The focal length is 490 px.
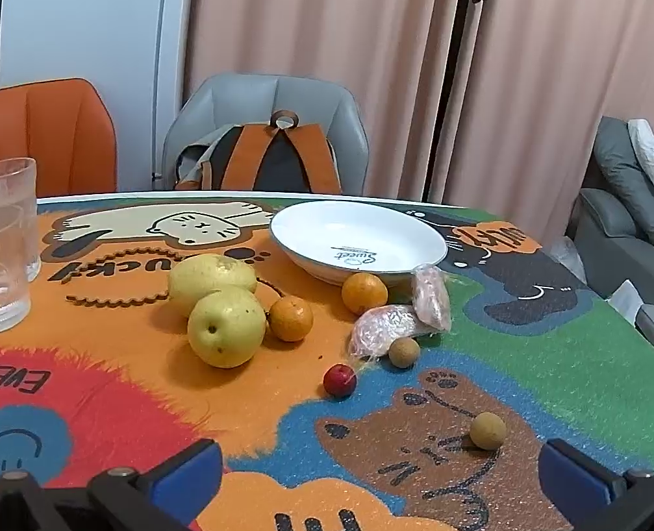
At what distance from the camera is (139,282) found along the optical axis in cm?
48.9

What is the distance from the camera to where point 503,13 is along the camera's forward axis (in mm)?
1672

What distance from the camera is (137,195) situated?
0.736 meters

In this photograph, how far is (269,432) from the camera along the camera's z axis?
0.323m

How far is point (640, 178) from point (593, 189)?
0.255 metres

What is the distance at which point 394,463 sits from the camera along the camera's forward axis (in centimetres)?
30.7

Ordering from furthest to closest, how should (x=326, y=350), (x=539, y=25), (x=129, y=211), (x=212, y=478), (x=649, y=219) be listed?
(x=649, y=219) → (x=539, y=25) → (x=129, y=211) → (x=326, y=350) → (x=212, y=478)

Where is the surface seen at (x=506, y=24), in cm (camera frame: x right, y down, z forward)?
(68.7, -100.4, 169.8)

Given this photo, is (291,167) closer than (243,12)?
Yes

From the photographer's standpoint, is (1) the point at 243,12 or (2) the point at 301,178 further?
(1) the point at 243,12

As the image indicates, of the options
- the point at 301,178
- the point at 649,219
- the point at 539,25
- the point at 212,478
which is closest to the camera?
the point at 212,478

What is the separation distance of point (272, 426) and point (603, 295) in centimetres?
205.3

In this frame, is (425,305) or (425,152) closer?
(425,305)

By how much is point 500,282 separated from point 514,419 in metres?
0.258

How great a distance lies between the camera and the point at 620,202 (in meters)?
2.028

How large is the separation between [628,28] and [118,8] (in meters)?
2.149

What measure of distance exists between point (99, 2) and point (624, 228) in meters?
2.258

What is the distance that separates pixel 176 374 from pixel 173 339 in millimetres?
48

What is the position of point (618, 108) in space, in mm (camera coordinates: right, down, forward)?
(1423, -846, 2023)

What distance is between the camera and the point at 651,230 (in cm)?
188.3

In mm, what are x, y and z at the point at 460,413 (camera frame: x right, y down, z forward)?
(105, 116, 359)

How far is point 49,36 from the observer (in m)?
1.049

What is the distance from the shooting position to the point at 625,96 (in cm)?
199.5
